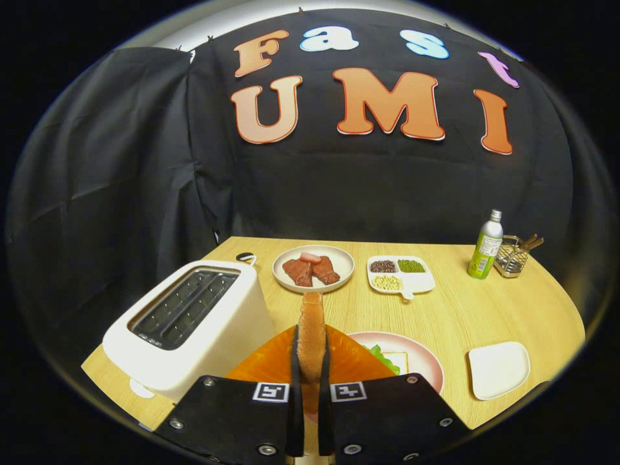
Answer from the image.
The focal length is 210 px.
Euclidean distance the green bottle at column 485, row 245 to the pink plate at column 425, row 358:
364 millimeters.
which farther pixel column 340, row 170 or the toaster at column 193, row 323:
Pixel column 340, row 170.
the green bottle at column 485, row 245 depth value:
391 millimeters.
